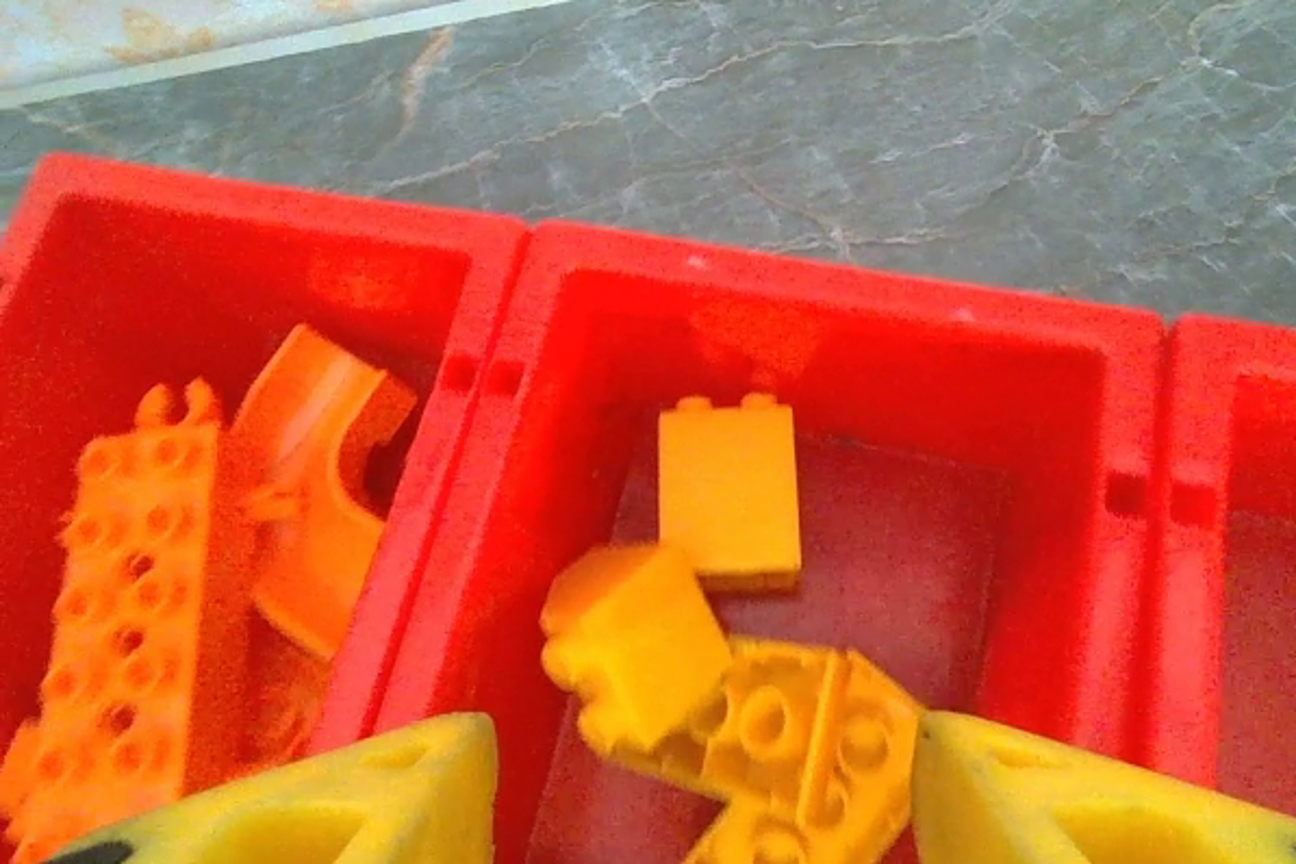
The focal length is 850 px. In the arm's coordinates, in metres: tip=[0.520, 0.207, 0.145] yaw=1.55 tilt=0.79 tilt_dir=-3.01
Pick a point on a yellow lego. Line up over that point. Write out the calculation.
Yellow lego: pixel (730, 513)
Where the gripper would land: (768, 741)
Offset right in the picture ≈ -0.008 m
Offset up in the picture ≈ 0.049 m
Picture right, in the arm's axes = (cos(yaw), sin(yaw)) = (cos(1.55), sin(1.55)) = (0.021, 1.000)
Picture up, in the arm's axes = (-sin(yaw), cos(yaw)) = (-1.000, 0.021)
Move = offset right × picture right + offset up × picture up = -0.008 × (0.021, 1.000) + 0.049 × (-1.000, 0.021) = (-0.049, -0.007) m
New position = tip + move = (0.520, 0.207) + (-0.049, -0.007) = (0.471, 0.200) m
Distance to move = √((-0.049)² + (-0.007)²) = 0.049 m
Lined up before moving (within 0.02 m)? 0.049 ≥ 0.02, so no
